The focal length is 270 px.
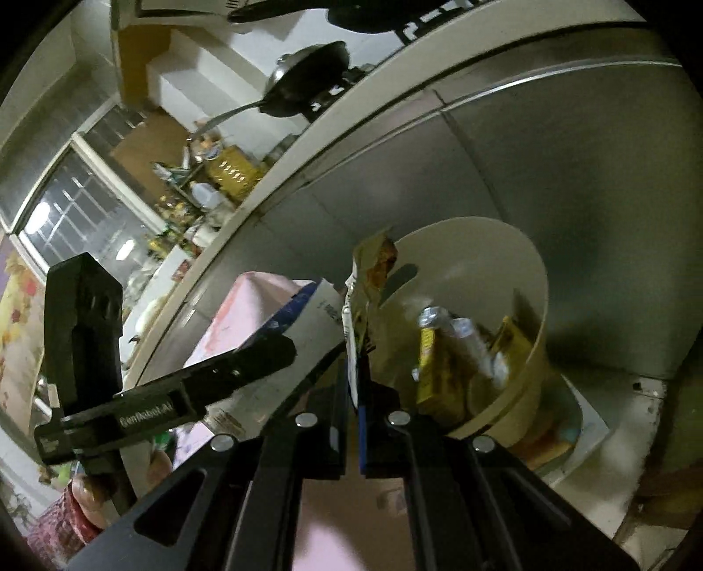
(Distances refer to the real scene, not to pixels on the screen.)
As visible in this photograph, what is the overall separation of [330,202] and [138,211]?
1204mm

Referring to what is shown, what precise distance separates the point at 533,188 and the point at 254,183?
39.98 inches

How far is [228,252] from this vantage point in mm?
806

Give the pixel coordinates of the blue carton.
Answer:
(303, 316)

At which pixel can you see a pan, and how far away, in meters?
(307,84), 0.485 meters

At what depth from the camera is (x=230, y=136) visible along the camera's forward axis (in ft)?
2.93

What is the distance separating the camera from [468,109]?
22.3 cm

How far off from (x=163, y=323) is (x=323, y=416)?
84.3 cm

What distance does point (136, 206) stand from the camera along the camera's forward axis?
100.9 centimetres

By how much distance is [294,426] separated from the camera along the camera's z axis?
0.245ft

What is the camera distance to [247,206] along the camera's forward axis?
0.79 metres

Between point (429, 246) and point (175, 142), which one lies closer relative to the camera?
point (429, 246)

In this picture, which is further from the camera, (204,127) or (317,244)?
(317,244)

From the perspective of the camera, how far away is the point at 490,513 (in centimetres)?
4.2

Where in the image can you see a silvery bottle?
(466, 338)

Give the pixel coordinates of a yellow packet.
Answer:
[428, 364]

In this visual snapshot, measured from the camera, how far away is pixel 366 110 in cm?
28.3

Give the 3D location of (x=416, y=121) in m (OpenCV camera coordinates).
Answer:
(0.079, -0.223, 0.277)

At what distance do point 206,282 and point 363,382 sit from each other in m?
0.83

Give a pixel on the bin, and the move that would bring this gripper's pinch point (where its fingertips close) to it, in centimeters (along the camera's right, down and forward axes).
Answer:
(523, 273), offset (12.4, -5.6, 4.2)

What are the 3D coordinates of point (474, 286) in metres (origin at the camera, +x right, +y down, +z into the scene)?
(0.120, -0.014, 0.250)

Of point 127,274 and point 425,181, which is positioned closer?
point 425,181

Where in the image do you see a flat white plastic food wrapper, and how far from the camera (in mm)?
(358, 281), 127 mm
